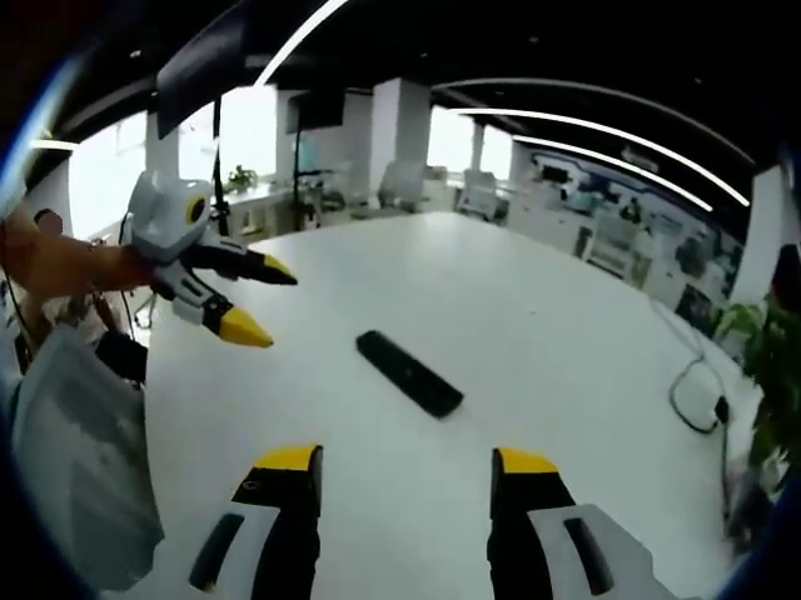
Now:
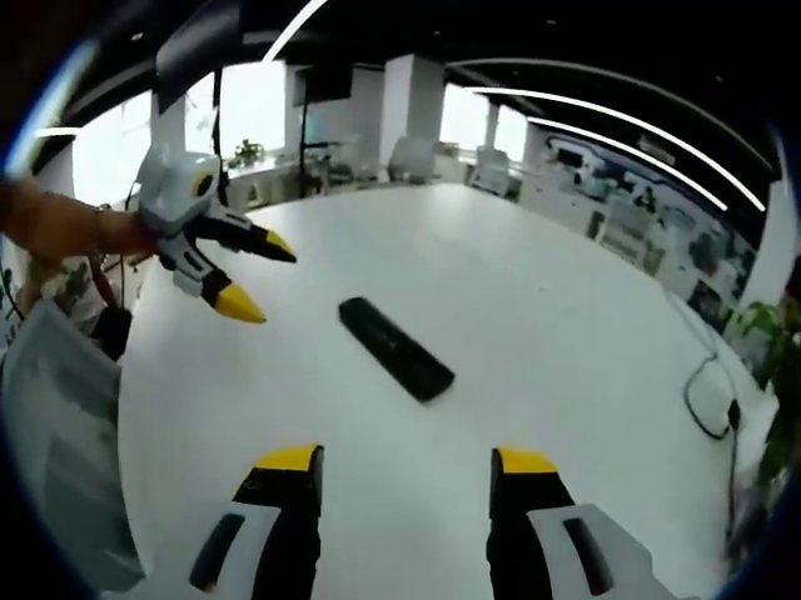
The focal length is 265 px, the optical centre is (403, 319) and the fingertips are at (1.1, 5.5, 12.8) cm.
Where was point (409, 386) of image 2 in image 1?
[425, 407]
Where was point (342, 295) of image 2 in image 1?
[354, 328]
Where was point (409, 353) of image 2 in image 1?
[422, 378]
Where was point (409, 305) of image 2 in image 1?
[416, 335]
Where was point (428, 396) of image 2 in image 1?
[440, 415]
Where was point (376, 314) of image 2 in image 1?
[390, 345]
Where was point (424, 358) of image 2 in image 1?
[435, 382]
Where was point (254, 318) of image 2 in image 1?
[260, 341]
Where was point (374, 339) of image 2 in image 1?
[392, 367]
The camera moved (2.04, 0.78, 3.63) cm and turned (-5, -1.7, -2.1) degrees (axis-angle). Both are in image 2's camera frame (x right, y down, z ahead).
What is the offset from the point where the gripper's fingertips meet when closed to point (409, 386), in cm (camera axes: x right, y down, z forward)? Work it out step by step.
Match in image 1: (425, 407)
Lens distortion: small
Corrected for the turn = (425, 407) rotated by (5, 1.7, 2.1) degrees = (430, 383)
Disparity in x = 430 − 409 = 21 px
Pixels from centre = 430 − 403 = 27 px
Depth = (focal length × move right − pixels from centre × move ahead) / disparity = (265 × 2.04 − 27 × 3.63) / 21 = (540.6 − 98.01) / 21 = 442.59 / 21 = 21.1 cm
Right of the camera ≈ 0.5 cm
Down from the camera ≈ 5.5 cm
From the fingertips = (right, down, depth) − fingertips = (0.5, 5.5, 21.1) − (1.1, 5.5, 12.8) = (-0.6, 0.0, 8.3) cm
Between the fingers? no
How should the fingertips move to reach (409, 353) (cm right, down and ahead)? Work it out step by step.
Match in image 1: (422, 378)
Lens distortion: small
Corrected for the turn = (422, 378) rotated by (5, 1.7, 2.1) degrees = (428, 355)
Disparity in x = 428 − 409 = 19 px
Pixels from centre = 428 − 403 = 25 px
Depth = (focal length × move right − pixels from centre × move ahead) / disparity = (265 × 2.04 − 25 × 3.63) / 19 = (540.6 − 90.75) / 19 = 449.85 / 19 = 23.7 cm
Right of the camera = (x − centre x) × depth / focal length = (409 − 403) × 23.7 / 265 = 0.5 cm
Down from the camera = (y − centre y) × depth / focal length = (353 − 319) × 23.7 / 265 = 3.0 cm
From the fingertips = (right, down, depth) − fingertips = (0.5, 3.0, 23.7) − (1.1, 5.5, 12.8) = (-0.6, -2.5, 10.9) cm
Between the fingers? no
